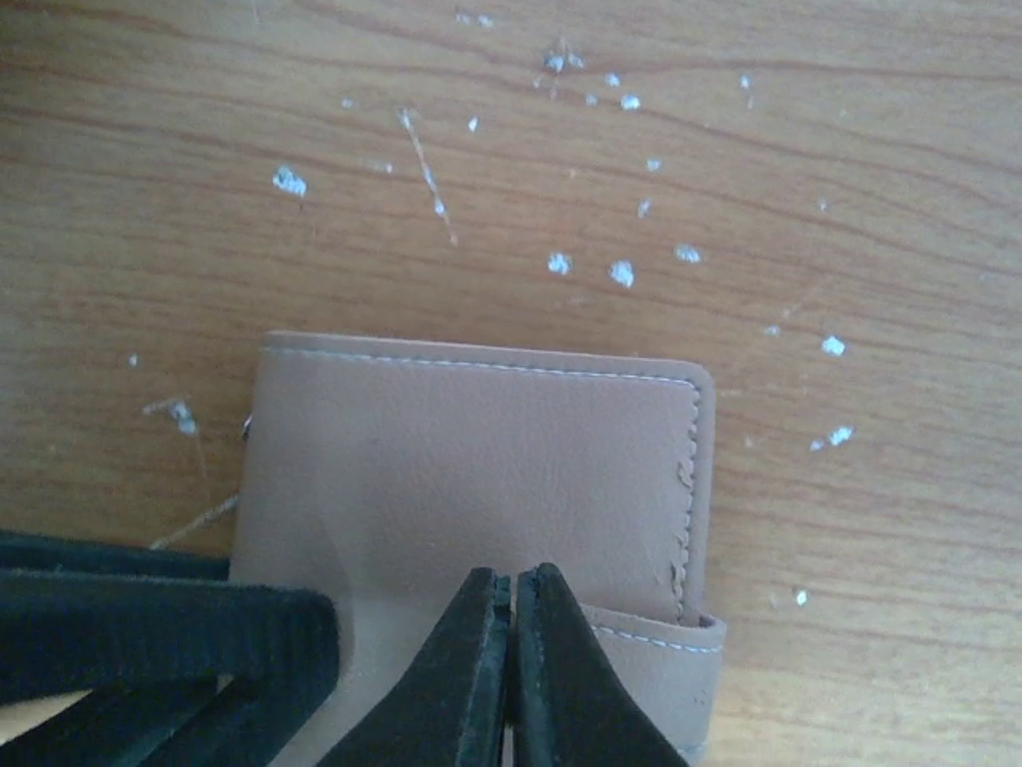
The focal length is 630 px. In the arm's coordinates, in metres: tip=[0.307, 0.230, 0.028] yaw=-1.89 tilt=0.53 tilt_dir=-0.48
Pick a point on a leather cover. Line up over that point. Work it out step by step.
Leather cover: at (409, 464)
Going straight down, the gripper lands at: (510, 560)
Gap right in the picture ~ -0.017 m
Gap up in the picture ~ 0.020 m
Picture right, in the arm's axes = (cos(yaw), sin(yaw)) = (cos(-1.89), sin(-1.89)) = (-0.314, -0.949)
Picture up, in the arm's axes = (-sin(yaw), cos(yaw)) = (0.949, -0.314)
Move = gap right * picture right + gap up * picture up = -0.017 * (-0.314, -0.949) + 0.020 * (0.949, -0.314) = (0.024, 0.010) m
New position = tip + move = (0.307, 0.230) + (0.024, 0.010) = (0.331, 0.240) m
Length of the move = sqrt(0.024**2 + 0.010**2) = 0.026 m
Lined up already (within 0.02 m)? 0.026 >= 0.02, so no
